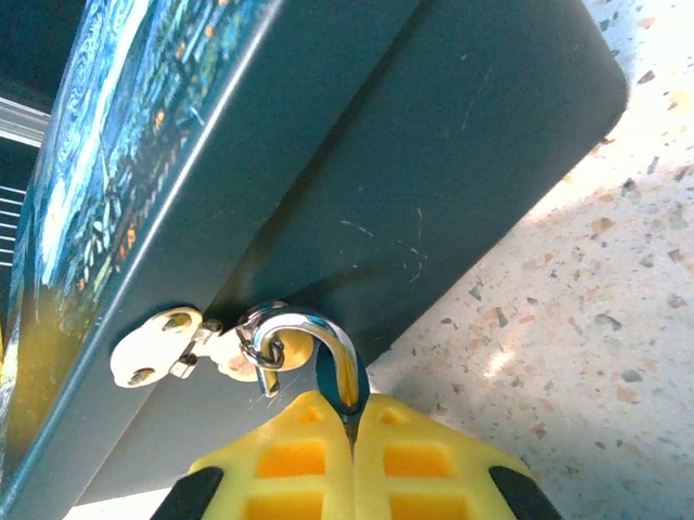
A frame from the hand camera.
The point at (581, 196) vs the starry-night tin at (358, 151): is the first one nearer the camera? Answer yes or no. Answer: no
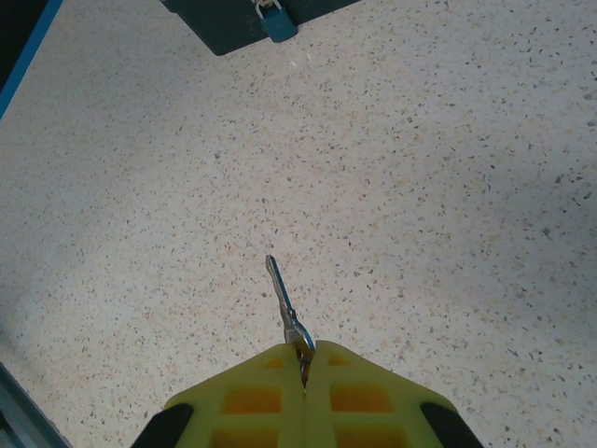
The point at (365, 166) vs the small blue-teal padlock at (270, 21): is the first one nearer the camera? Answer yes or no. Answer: yes
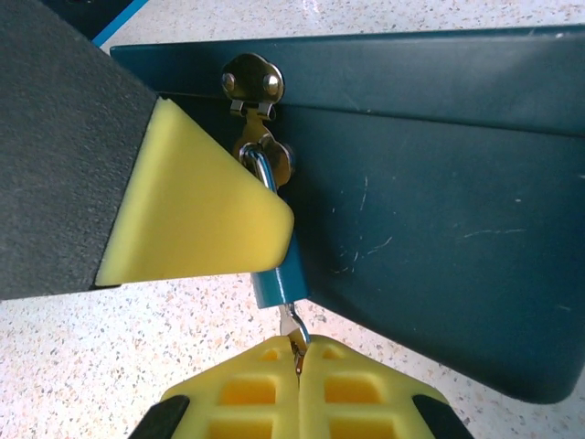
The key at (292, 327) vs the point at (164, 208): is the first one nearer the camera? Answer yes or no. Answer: no
